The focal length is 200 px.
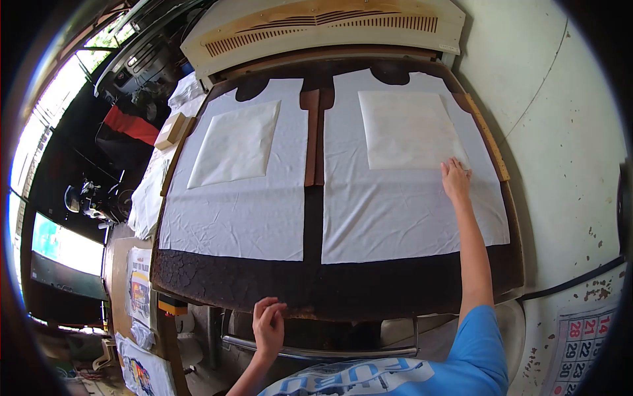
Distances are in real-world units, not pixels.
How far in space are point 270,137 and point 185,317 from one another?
167.2 cm

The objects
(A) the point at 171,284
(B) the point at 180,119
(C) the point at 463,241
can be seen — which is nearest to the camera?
(C) the point at 463,241

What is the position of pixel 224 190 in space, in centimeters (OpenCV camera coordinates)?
(-29.8, -5.8, 57.1)

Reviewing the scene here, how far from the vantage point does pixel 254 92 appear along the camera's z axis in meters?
0.741

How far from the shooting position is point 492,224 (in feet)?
1.375

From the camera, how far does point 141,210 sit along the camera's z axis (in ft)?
2.779

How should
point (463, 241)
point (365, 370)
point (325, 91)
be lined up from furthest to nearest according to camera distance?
point (325, 91)
point (463, 241)
point (365, 370)

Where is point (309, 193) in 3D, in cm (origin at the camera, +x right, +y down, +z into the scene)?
(-3.2, -4.3, 53.2)

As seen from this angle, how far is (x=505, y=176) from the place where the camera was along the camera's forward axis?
0.449m

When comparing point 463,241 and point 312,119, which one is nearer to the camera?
point 463,241

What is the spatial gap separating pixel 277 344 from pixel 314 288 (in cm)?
15.9

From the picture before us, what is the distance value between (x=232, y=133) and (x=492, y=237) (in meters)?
0.902

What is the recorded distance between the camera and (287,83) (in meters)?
0.728

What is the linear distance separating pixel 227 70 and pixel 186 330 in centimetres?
205.4

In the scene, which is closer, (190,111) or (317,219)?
(317,219)

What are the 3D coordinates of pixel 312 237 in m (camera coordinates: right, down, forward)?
(-0.023, 0.068, 0.489)

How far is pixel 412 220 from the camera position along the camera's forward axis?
1.536 ft

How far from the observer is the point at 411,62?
0.699 metres

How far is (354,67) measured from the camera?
0.710 meters

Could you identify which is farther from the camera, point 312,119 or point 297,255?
point 312,119

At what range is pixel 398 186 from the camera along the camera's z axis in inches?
19.80

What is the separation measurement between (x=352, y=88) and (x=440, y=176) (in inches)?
17.76

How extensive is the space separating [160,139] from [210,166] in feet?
3.312
